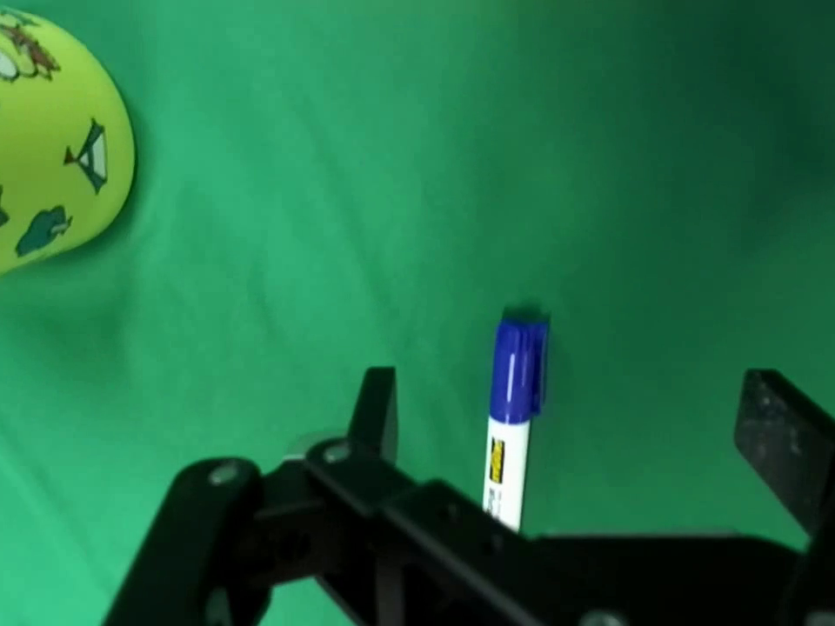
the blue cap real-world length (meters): 0.04
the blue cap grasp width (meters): 0.02
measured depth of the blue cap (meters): 0.23
